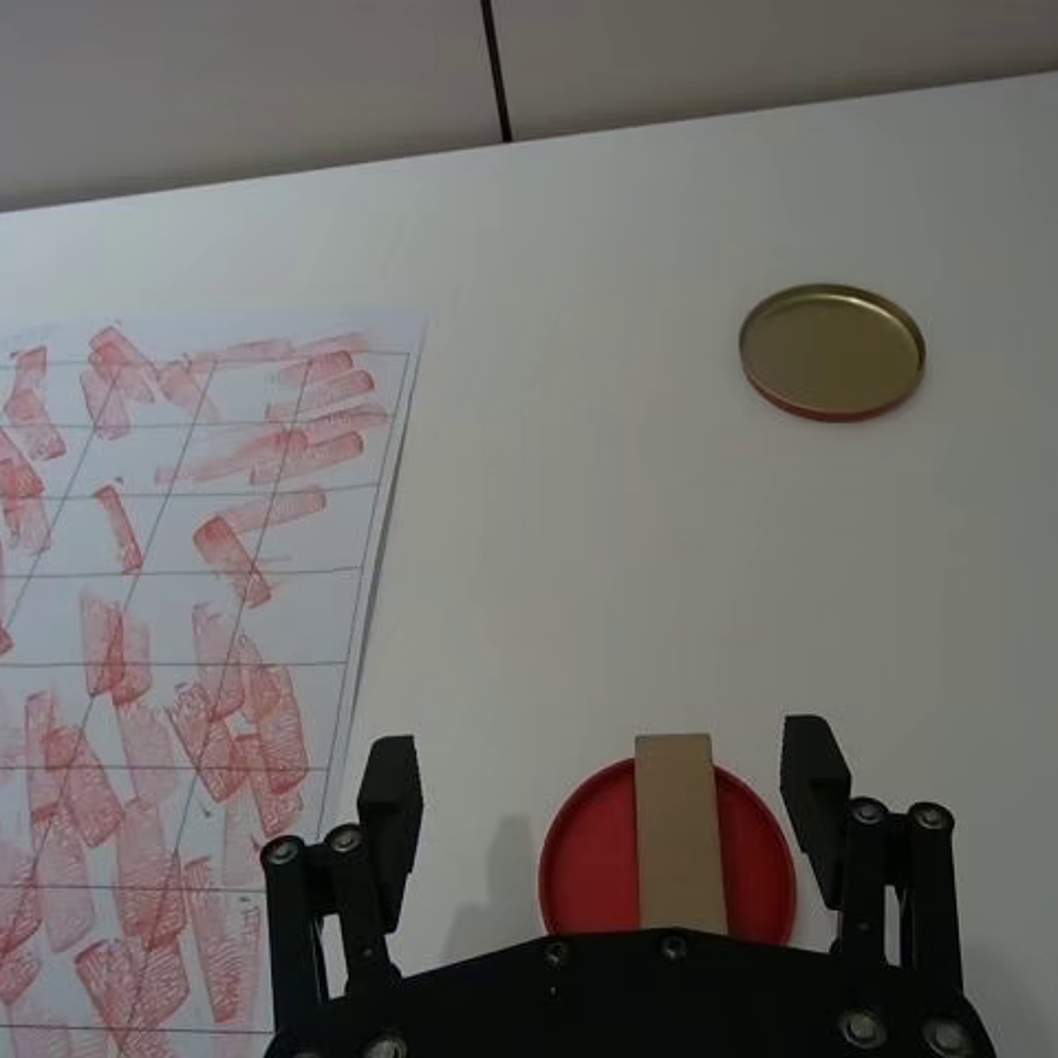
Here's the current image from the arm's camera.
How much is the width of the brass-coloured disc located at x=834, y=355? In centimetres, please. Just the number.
7
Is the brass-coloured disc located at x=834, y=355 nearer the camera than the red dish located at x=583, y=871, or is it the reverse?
red dish
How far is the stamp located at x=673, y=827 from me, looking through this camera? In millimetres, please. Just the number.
197
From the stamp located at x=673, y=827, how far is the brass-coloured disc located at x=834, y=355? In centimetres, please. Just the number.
19
